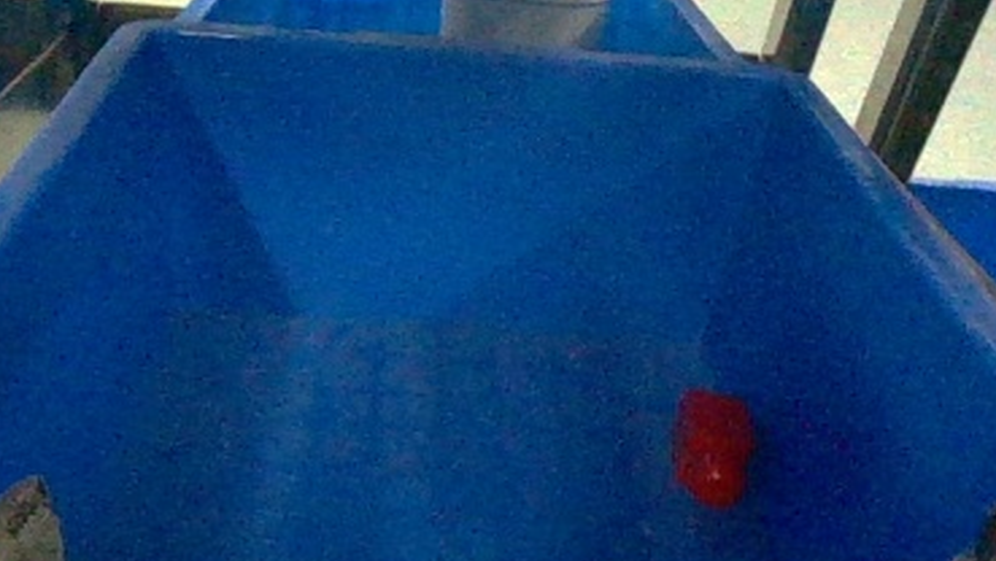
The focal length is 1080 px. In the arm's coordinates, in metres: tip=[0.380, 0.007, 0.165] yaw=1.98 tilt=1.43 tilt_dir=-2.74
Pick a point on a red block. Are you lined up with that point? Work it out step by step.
Red block: pixel (716, 443)
Where the gripper would land, going straight down: below the picture
Error right in the picture ≈ 0.148 m
Error up in the picture ≈ 0.298 m
Picture right, in the arm's axes = (cos(yaw), sin(yaw)) = (cos(1.98), sin(1.98)) = (-0.398, 0.917)
Picture up, in the arm's axes = (-sin(yaw), cos(yaw)) = (-0.917, -0.398)
Move = error right * picture right + error up * picture up = 0.148 * (-0.398, 0.917) + 0.298 * (-0.917, -0.398) = (-0.332, 0.017) m
Goal = tip + move = (0.380, 0.007) + (-0.332, 0.017) = (0.048, 0.024) m
Distance to move = sqrt((-0.332)^2 + 0.017^2) = 0.332 m
Lined up (within 0.02 m)? 0.332 >= 0.02, so no
